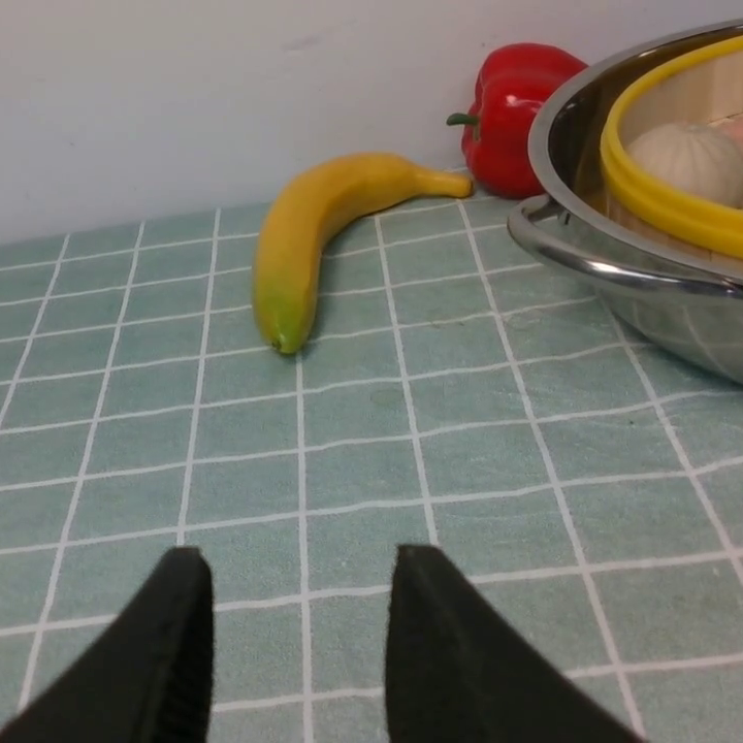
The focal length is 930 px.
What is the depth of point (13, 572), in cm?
34.4
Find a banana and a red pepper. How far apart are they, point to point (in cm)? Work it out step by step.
Banana: at (361, 182), depth ≈ 50.4 cm
Red pepper: at (526, 70), depth ≈ 48.2 cm
Difference across the image ≈ 9.8 cm
Depth difference = 50.4 - 48.2 = 2.2 cm
Straight-line distance = sqrt(difference across the image^2 + depth difference^2) = sqrt(9.8^2 + 2.2^2) = 10.0 cm
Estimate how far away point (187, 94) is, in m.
0.517
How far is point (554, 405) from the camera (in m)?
0.372
